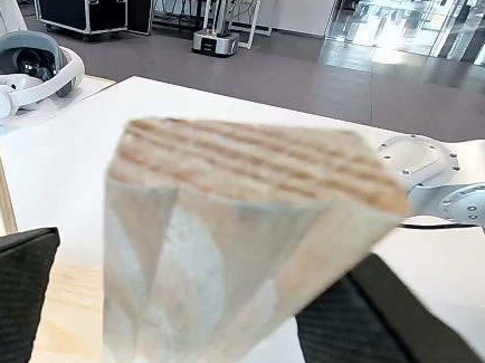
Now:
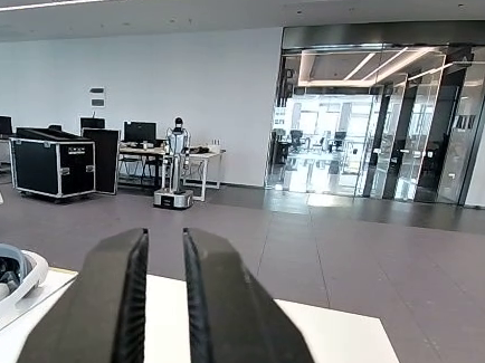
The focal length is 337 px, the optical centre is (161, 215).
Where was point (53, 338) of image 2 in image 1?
on the gripper
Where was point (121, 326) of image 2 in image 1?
on the gripper
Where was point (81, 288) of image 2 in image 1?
on the gripper
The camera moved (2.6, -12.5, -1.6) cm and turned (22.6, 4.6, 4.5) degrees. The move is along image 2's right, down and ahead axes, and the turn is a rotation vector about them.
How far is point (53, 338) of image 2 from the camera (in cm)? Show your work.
Match in image 1: it moves with the camera, so can't triangulate
Depth ≈ 6.1 cm
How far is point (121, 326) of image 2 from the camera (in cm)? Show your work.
Match in image 1: it moves with the camera, so can't triangulate
Depth ≈ 6.1 cm
